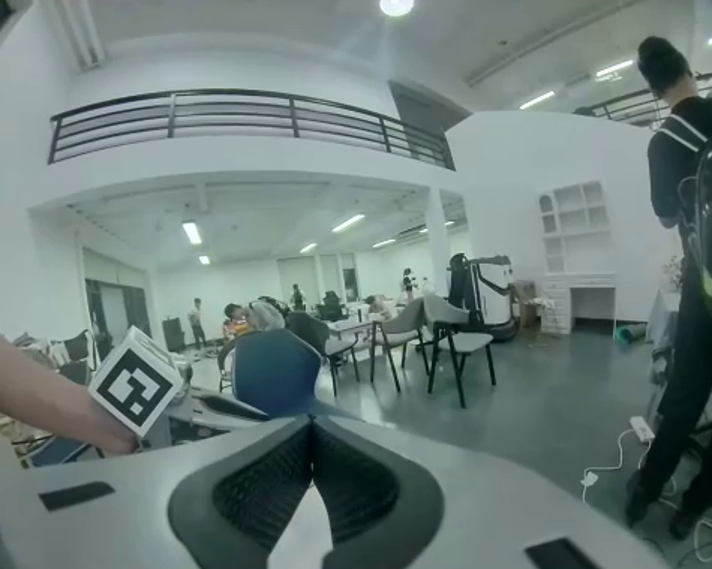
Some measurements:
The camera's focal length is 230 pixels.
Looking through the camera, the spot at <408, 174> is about 4.02 m away.
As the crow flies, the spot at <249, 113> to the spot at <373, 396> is 4.18 m.
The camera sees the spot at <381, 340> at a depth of 2.37 m.
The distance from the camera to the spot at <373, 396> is 2.27 m.
